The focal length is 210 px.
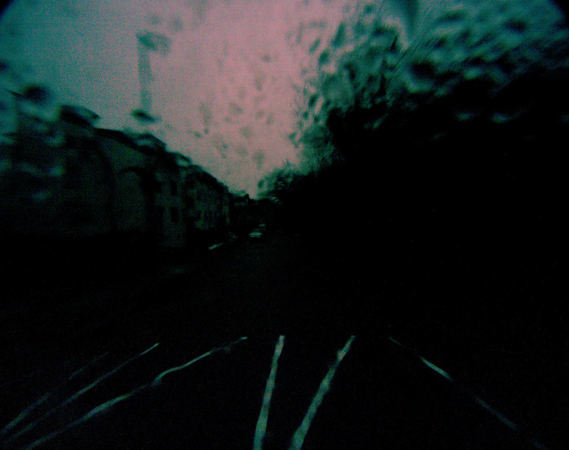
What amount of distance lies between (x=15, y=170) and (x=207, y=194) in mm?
18793

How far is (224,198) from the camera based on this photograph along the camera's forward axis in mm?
43038

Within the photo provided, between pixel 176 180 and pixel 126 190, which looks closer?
pixel 126 190

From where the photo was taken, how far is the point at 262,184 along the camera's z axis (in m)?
74.4

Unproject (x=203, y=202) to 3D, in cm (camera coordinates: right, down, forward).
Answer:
(-1296, -315, 2984)

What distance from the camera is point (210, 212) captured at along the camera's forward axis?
3345 cm

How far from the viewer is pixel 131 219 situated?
16.8 metres

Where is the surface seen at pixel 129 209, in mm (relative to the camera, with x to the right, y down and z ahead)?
(-13494, -1278, 16726)

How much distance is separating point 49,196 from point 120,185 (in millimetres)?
4503

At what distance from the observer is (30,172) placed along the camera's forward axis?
14590 mm

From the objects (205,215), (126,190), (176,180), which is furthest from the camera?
(205,215)

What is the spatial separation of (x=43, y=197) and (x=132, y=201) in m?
5.65

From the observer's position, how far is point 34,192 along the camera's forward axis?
14661mm

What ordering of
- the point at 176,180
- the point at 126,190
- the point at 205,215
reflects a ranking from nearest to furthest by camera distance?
1. the point at 126,190
2. the point at 176,180
3. the point at 205,215

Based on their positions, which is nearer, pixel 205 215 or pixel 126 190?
pixel 126 190

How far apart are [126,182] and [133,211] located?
242 cm

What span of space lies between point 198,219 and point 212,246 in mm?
12981

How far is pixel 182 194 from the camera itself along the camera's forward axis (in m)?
23.0

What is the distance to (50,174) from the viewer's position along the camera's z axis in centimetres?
1472

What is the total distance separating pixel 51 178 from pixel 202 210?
15.8m

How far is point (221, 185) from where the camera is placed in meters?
41.0

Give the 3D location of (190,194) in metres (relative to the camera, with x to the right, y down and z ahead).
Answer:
(-12.70, -3.73, 25.61)

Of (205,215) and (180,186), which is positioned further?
(205,215)
